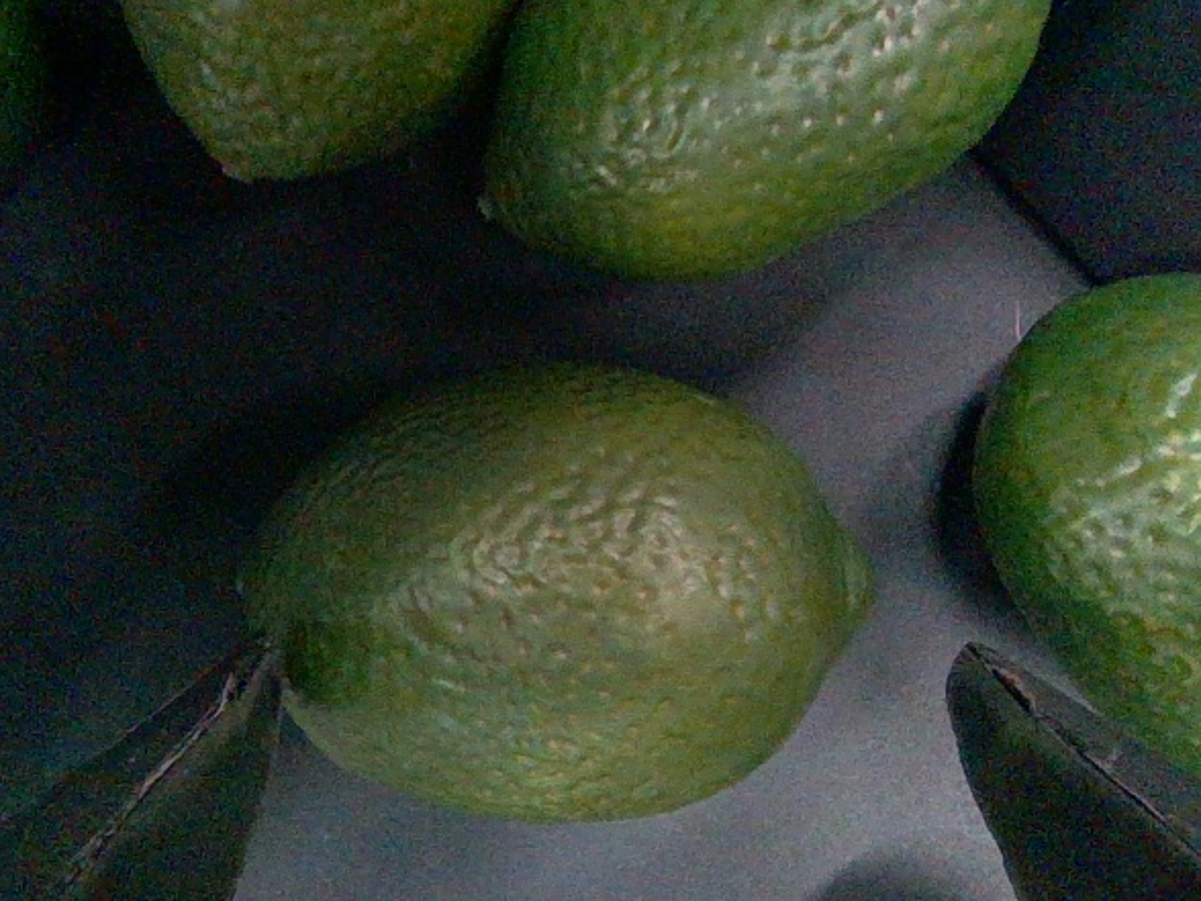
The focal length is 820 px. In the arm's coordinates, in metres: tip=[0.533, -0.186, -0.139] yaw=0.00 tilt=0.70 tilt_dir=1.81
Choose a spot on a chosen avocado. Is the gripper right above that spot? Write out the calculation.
Chosen avocado: at (558, 587)
Spot straight below the gripper: (612, 667)
Gap right in the image ≈ -0.005 m
Gap up in the image ≈ 0.009 m
Image right, in the arm's axes = (cos(yaw), sin(yaw)) = (cos(0.00), sin(0.00)) = (1.000, 0.000)
Image up, in the arm's axes = (-sin(yaw), cos(yaw)) = (0.000, 1.000)
Move = gap right × image right + gap up × image up = -0.005 × (1.000, 0.000) + 0.009 × (0.000, 1.000) = (-0.005, 0.009) m
New position = tip + move = (0.533, -0.186) + (-0.005, 0.009) = (0.528, -0.177) m
Length of the move = √((-0.005)² + 0.009²) = 0.010 m
Lined up (within 0.02 m)? 0.010 < 0.02, so yes
